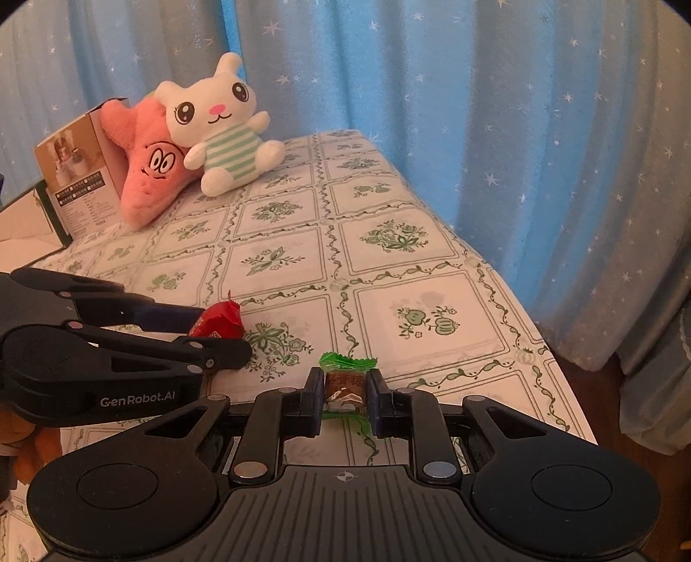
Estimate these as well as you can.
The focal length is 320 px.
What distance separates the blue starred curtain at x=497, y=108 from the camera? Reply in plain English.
Somewhere near 480 millimeters.
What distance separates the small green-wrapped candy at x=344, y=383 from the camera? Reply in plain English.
Somewhere near 129 millimeters.
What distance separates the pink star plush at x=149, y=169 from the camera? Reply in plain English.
Somewhere near 349 millimeters.
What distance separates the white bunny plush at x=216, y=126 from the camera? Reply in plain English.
Somewhere near 324 millimeters.
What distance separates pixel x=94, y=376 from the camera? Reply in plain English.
Somewhere near 82 millimeters.
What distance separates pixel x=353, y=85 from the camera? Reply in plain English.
Somewhere near 501 millimeters.
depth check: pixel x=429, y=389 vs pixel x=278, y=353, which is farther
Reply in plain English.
Farther: pixel x=278, y=353
